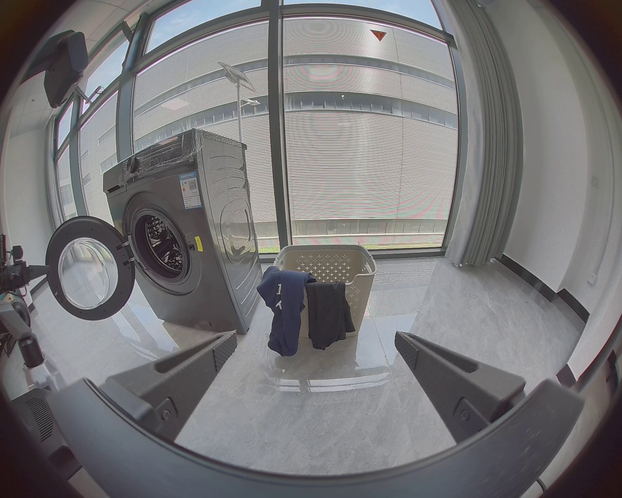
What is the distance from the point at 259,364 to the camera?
584 millimetres

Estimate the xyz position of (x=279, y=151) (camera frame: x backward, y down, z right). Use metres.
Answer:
(-0.934, -0.597, -0.195)

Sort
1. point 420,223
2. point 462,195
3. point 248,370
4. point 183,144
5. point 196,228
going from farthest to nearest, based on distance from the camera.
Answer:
point 420,223 → point 462,195 → point 248,370 → point 196,228 → point 183,144

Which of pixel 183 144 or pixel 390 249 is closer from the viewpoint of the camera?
pixel 183 144

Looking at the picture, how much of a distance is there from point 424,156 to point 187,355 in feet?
5.17

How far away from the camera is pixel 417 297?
2.904ft

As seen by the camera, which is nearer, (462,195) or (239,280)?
(239,280)

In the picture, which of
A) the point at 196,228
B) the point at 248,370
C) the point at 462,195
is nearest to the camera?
the point at 196,228

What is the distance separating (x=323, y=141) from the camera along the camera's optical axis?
1.04 metres

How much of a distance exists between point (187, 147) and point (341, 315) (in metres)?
0.72

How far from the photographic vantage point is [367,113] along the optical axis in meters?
0.94

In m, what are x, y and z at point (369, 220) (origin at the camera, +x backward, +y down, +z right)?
(-1.289, -0.226, 0.458)

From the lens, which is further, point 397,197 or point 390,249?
point 390,249

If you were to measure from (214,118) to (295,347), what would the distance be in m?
1.52

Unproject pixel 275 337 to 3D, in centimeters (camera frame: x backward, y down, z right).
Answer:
(-57.3, 33.2, -13.5)

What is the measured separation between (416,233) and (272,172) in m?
1.27

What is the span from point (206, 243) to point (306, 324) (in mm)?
474

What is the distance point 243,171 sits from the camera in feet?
2.35

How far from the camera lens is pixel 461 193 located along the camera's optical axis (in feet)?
3.57

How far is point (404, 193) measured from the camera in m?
1.19

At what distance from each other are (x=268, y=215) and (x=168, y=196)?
31.97 inches

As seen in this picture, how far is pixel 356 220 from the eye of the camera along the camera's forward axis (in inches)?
50.87

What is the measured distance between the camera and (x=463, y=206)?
98.6 centimetres
